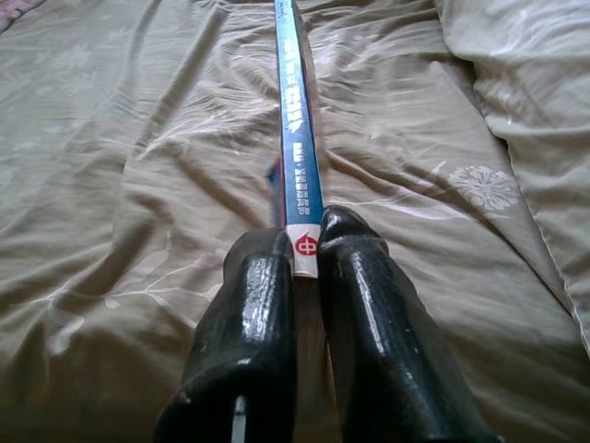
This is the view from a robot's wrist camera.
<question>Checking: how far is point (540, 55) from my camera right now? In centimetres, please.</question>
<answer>The camera is 31.2cm from point (540, 55).</answer>
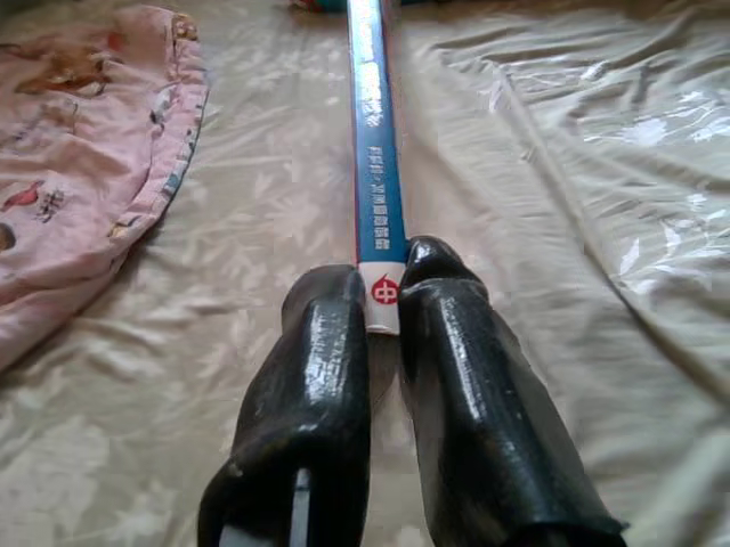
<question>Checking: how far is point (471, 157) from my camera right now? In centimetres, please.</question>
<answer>The camera is 57.7cm from point (471, 157).</answer>
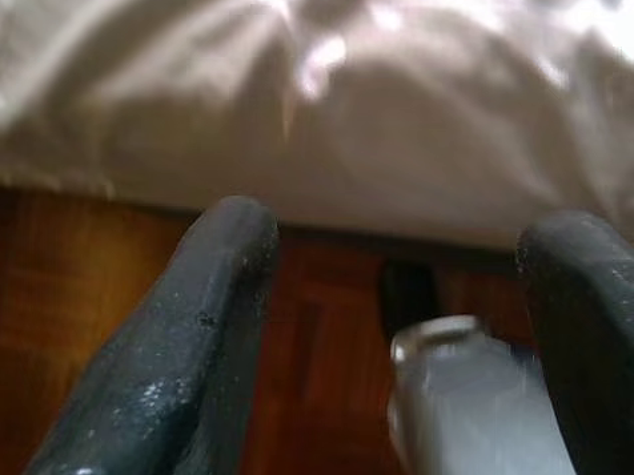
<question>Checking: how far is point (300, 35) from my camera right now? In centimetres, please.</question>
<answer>The camera is 23.5cm from point (300, 35).</answer>
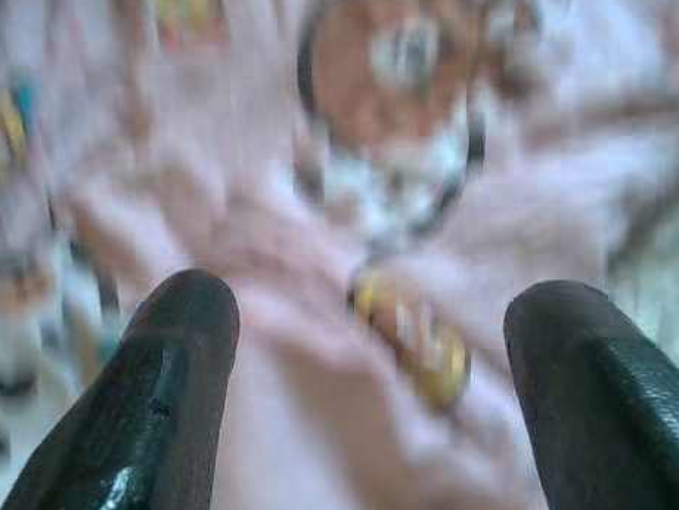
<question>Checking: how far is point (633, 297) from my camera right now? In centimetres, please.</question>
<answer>The camera is 37.8cm from point (633, 297).</answer>
